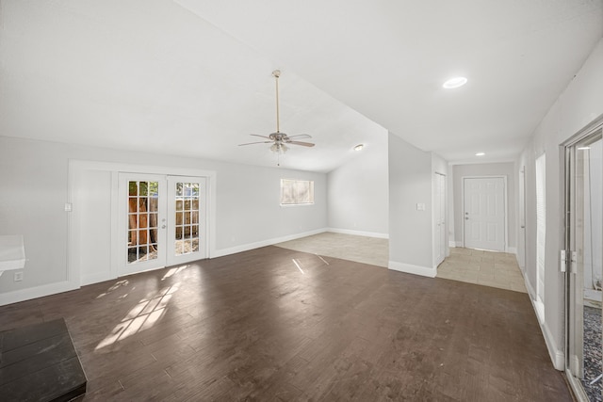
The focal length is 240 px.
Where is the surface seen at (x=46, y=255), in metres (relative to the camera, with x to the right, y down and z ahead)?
(-3.92, 0.84, 3.65)

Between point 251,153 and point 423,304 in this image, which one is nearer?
point 423,304

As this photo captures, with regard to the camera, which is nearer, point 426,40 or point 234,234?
point 426,40

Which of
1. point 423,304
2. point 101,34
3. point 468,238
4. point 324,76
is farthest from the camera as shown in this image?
point 468,238

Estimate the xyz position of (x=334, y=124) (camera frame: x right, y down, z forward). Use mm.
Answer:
(730, -1714, 5328)

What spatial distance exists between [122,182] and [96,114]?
159 cm

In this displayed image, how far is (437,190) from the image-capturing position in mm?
4754

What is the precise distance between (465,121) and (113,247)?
5.89 meters

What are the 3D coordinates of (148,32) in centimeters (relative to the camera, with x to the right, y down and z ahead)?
(-145, -159, 224)

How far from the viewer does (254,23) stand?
1.17m

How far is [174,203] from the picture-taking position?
17.0ft

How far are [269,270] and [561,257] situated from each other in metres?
4.09

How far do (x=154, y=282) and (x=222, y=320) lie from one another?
2.07 meters

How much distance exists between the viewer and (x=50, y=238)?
3684 mm

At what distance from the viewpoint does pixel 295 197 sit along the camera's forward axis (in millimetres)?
8516

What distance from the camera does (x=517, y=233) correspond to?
505 centimetres

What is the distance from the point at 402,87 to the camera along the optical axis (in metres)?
1.87

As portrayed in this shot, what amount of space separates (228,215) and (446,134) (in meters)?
4.95

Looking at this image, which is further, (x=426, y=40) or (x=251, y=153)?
(x=251, y=153)

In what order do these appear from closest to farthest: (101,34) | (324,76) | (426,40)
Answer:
(426,40) < (324,76) < (101,34)

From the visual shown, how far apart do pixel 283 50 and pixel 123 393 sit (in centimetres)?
271

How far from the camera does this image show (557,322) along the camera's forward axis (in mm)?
2043

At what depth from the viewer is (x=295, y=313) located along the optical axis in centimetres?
302
